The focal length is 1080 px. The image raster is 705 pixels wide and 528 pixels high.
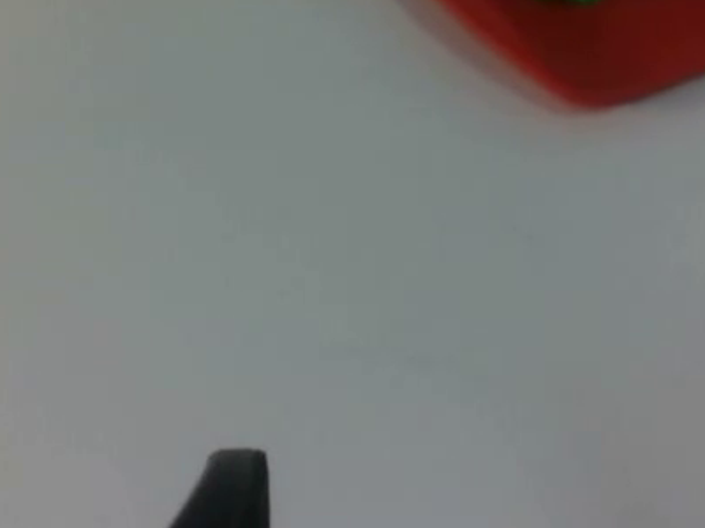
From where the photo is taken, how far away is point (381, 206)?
523 millimetres

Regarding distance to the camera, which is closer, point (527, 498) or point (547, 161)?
point (527, 498)

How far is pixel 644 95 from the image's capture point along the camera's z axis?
1.865 ft

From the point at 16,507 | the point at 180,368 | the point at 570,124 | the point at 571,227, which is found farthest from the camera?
the point at 570,124

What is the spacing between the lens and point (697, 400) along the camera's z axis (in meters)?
0.46

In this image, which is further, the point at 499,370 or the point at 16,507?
the point at 499,370

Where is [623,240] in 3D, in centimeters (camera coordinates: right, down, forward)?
(12.5, -1.1, 51.1)

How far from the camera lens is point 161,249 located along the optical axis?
50.7 cm

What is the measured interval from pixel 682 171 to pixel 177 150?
0.25m

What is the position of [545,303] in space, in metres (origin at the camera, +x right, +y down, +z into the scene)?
(0.086, 0.018, 0.489)

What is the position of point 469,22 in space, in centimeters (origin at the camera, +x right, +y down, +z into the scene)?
(6.2, -12.9, 57.7)

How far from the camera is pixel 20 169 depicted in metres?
0.54

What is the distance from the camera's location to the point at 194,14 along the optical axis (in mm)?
611

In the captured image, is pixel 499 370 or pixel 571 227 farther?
pixel 571 227

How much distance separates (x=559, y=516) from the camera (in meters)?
0.43

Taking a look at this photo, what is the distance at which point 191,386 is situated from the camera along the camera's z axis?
18.15 inches

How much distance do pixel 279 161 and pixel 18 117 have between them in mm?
143

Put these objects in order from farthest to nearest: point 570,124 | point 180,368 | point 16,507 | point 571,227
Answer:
point 570,124 > point 571,227 > point 180,368 > point 16,507

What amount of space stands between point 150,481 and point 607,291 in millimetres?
217

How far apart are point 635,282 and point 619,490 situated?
10.3 cm

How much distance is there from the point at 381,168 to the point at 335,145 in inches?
1.10

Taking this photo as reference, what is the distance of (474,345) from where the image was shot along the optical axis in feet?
1.56

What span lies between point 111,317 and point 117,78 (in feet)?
0.52
